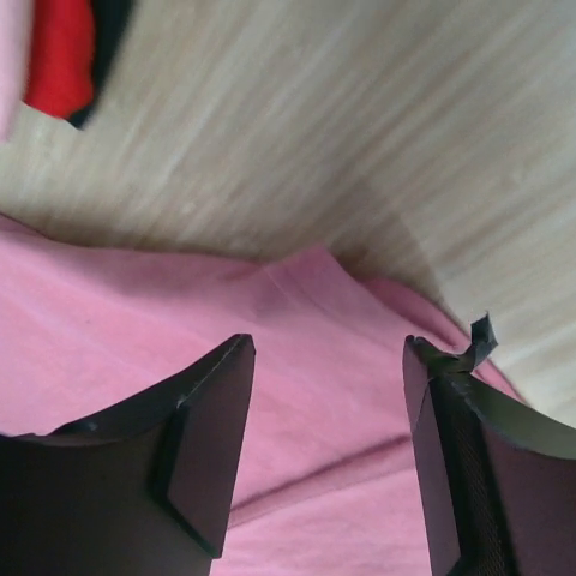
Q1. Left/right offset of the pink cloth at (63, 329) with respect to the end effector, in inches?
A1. 6 inches left

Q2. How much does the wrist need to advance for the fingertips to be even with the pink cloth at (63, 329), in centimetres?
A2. 6 centimetres

